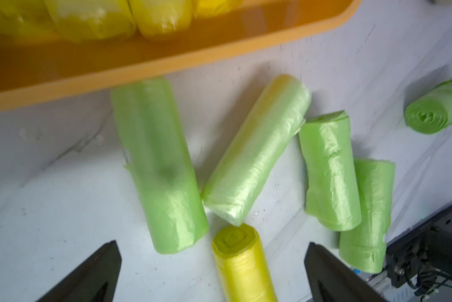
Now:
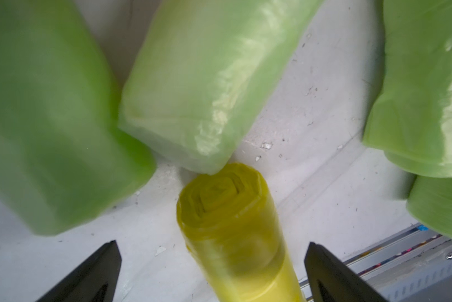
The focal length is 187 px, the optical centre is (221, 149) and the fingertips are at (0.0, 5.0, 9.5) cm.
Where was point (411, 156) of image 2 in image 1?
[326, 220]
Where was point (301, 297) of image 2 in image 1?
out of view
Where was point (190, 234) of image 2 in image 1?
[223, 256]
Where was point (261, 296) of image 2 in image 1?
[257, 299]
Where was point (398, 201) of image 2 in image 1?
[333, 250]
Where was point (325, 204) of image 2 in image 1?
[290, 251]
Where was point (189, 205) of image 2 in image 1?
[220, 244]
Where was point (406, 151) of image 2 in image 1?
[323, 217]
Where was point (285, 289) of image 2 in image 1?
[270, 300]
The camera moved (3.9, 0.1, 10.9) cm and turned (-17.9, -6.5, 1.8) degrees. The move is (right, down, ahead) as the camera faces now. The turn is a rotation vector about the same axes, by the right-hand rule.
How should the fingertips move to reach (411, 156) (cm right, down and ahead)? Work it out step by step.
In image 1: (326, 220)
Lens distortion: small
Without the rotation = (326, 220) rotated by (17.9, 6.5, -1.8) degrees = (349, 158)
Parallax in x = 349 - 411 = -62 px
Pixels from centre = 349 - 221 = 128 px
Depth = (focal length * move right - pixels from centre * move ahead) / parallax = (187 * 3.9 - 128 * 10.9) / (-62) = (729.3 - 1395.2) / (-62) = -665.9 / (-62) = 10.7 cm
Right of the camera = (x - centre x) * depth / focal length = (411 - 221) * 10.7 / 187 = 10.9 cm
Down from the camera = (y - centre y) * depth / focal length = (156 - 149) * 10.7 / 187 = 0.4 cm
From the fingertips = (right, down, depth) - fingertips = (10.9, 0.4, 10.7) - (0.0, 5.0, 9.5) = (10.9, -4.6, 1.2) cm
Between the fingers? no
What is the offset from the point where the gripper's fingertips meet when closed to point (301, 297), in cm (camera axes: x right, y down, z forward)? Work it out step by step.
In image 1: out of view, so can't triangulate
Estimated depth: about 12.0 cm
Right of the camera: about 5.2 cm
Down from the camera: about 9.0 cm
From the fingertips = (right, down, depth) - fingertips = (5.2, 9.0, 12.0) - (0.0, 5.0, 9.5) = (5.2, 4.0, 2.5) cm
Between the fingers? no
